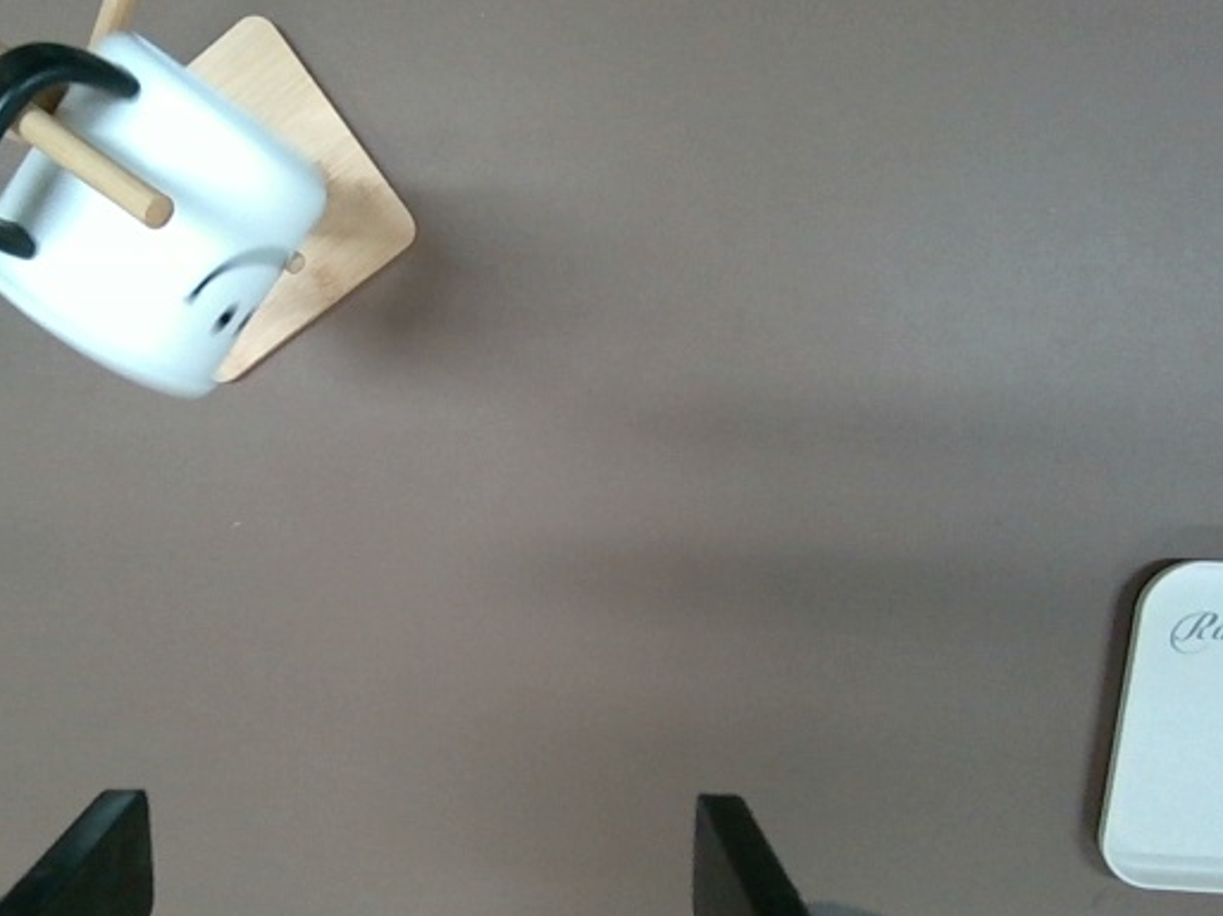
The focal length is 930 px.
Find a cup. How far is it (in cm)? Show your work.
Position in the image: (153, 304)
Opposite edges: (35, 321), (197, 79)
Apparent size = sqrt((197 - 35)**2 + (321 - 79)**2) = 291 px
Actual size ~ 8.9 cm
Depth = focal length * actual size / apparent size = 930 * 8.9 / 291 = 28.4 cm
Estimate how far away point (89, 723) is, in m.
0.623
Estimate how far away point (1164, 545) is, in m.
0.574
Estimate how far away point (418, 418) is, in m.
0.580
